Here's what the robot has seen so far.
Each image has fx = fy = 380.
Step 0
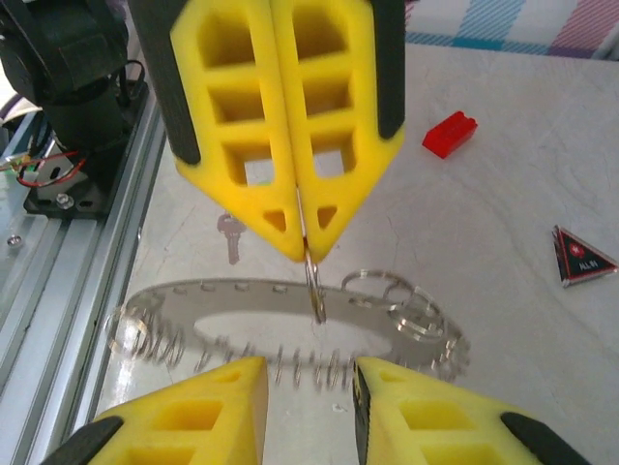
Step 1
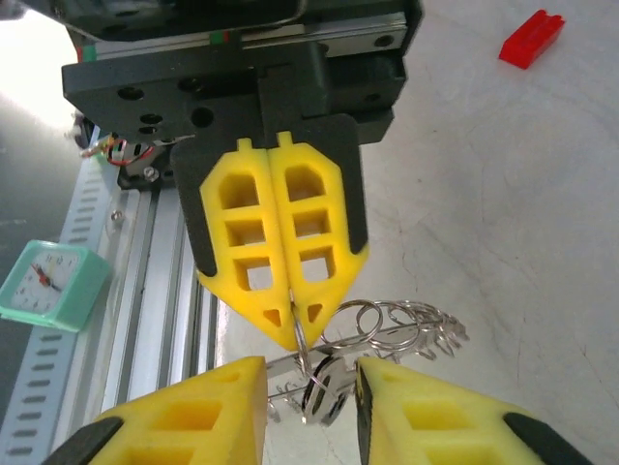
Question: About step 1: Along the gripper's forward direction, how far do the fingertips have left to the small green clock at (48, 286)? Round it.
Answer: 17 cm.

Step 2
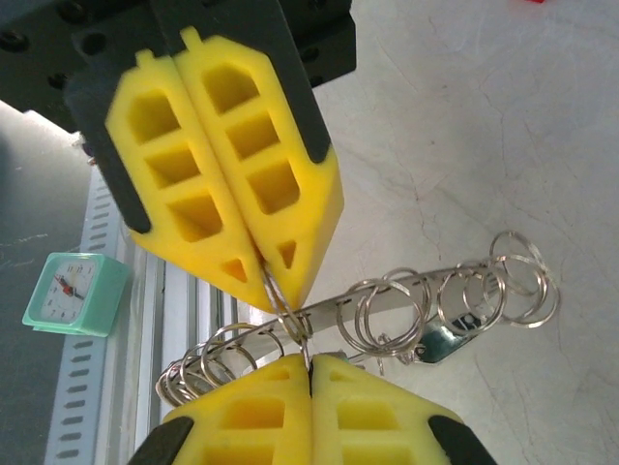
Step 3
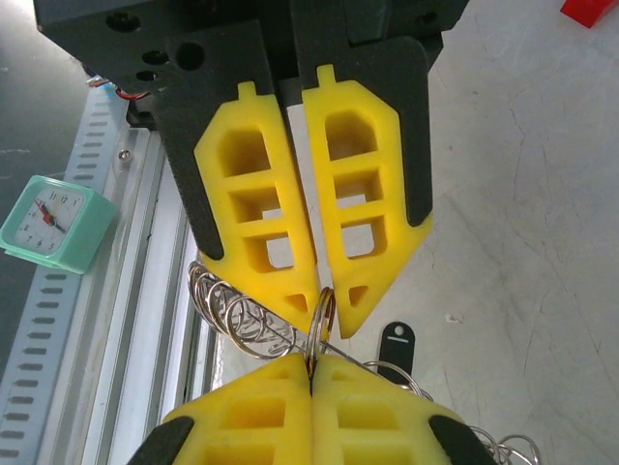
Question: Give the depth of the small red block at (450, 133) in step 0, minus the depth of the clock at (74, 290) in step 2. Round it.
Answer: 13 cm.

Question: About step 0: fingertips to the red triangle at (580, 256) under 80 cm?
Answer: Yes.

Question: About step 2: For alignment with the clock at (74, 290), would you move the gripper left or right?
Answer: Left.

